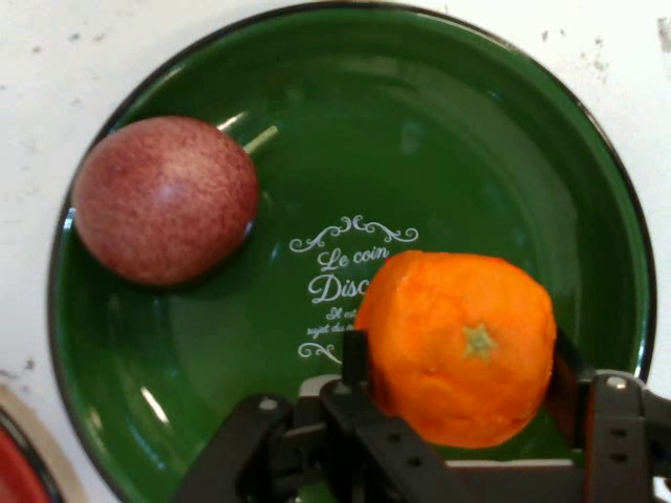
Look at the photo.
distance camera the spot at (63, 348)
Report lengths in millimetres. The depth is 239 millimetres.
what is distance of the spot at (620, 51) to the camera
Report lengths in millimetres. Approximately 280 millimetres.
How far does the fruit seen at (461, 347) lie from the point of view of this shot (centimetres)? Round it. Close to 16 centimetres.
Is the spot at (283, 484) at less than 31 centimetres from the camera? yes
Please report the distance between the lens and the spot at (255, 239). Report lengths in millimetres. The spot at (255, 239) sits about 271 millimetres away.
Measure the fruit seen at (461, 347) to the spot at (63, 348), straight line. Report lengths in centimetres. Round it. ~16 centimetres
